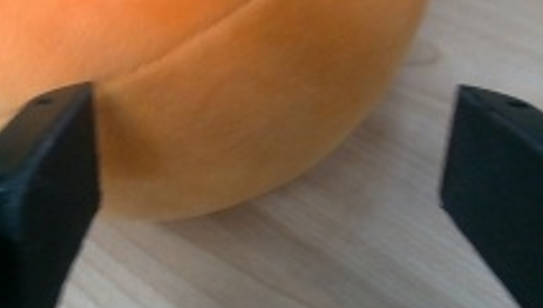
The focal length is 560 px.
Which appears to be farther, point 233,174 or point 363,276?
point 363,276

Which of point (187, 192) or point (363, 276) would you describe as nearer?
point (187, 192)

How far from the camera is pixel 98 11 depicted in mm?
103

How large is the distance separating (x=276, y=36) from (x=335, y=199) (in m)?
0.079

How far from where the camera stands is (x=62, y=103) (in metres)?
0.084

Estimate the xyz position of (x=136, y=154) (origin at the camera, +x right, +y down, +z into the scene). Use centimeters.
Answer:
(-2.5, 0.0, 10.0)

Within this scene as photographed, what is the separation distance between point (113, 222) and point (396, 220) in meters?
0.090

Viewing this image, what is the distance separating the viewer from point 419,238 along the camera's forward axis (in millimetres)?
174

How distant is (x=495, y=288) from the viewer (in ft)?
0.549

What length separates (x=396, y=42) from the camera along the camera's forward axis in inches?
4.85

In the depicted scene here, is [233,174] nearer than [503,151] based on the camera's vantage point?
No

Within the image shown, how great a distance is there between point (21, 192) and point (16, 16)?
0.055 metres

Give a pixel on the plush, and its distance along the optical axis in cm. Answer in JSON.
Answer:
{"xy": [212, 8], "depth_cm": 10.6}

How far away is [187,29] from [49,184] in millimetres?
46

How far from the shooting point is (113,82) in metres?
0.098

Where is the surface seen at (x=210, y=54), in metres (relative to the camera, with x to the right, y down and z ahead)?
(-0.012, -0.020, 0.110)

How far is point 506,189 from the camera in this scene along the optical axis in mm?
88

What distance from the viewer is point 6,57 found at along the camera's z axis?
0.102m
